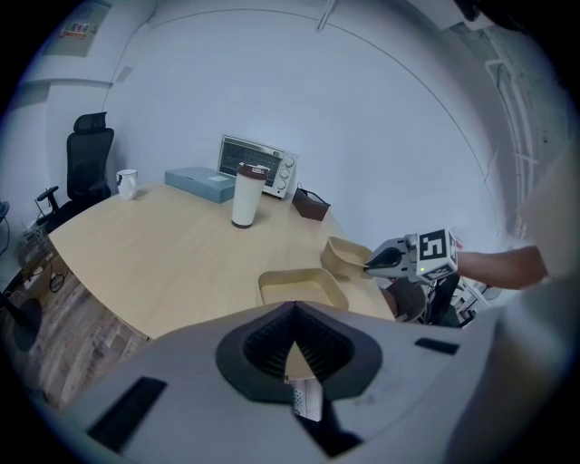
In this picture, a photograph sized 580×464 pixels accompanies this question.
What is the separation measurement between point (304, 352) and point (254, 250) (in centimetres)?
29.3

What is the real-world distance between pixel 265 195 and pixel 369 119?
2.986 feet

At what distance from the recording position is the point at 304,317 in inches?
3.62

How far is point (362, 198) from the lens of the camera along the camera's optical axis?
1.014 metres

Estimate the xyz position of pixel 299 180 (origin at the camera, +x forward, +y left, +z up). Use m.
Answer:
(0.961, -0.058, 0.383)

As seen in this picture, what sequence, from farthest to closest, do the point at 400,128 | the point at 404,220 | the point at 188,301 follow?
the point at 404,220 → the point at 400,128 → the point at 188,301

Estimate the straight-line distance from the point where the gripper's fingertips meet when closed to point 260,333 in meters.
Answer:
0.053

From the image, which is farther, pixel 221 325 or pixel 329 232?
pixel 329 232

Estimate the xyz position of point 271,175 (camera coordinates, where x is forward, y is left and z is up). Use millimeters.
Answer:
(700, 109, 312)

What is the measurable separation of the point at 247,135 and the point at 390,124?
1.041 m

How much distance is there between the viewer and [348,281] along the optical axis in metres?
0.377

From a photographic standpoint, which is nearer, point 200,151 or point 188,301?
point 188,301

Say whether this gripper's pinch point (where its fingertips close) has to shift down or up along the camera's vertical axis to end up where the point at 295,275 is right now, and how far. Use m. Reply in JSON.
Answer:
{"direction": "down", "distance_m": 0.035}

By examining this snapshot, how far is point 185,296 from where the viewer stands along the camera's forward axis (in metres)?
0.188

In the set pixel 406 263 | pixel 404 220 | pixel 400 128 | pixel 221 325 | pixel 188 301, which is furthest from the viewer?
pixel 404 220

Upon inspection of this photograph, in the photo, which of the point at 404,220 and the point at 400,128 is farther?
the point at 404,220

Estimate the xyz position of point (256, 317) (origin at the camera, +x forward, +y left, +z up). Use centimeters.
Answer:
(7.8, 2.2, -5.5)

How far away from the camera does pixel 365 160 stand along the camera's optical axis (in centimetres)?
86.9

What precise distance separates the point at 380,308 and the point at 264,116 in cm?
116.1

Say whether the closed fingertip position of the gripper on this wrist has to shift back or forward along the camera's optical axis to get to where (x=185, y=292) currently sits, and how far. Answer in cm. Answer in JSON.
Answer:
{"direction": "forward", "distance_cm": 8.4}

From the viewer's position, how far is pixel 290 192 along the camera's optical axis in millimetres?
1005

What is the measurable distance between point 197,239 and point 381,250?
45.7 cm

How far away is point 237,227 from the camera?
41.2 centimetres

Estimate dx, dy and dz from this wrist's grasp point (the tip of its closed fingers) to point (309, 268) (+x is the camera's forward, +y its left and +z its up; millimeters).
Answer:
(174, -30, -23)

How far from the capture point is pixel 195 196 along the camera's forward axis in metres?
0.480

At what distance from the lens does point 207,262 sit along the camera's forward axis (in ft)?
0.874

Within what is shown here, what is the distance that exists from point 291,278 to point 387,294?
0.964 m
